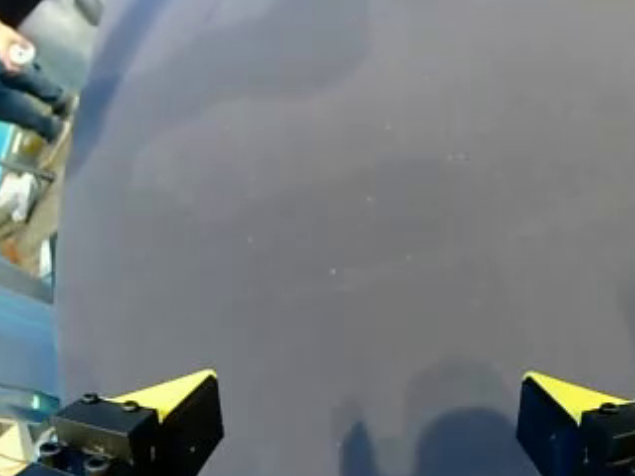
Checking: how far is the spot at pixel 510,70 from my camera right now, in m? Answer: 0.323 metres
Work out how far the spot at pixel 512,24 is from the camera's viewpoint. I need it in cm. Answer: 34.1 centimetres
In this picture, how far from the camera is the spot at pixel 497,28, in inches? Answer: 13.6 inches
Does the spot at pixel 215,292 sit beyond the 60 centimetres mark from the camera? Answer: no
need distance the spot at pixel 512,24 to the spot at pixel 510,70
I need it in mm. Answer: 67 millimetres
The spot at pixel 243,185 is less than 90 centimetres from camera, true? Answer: yes
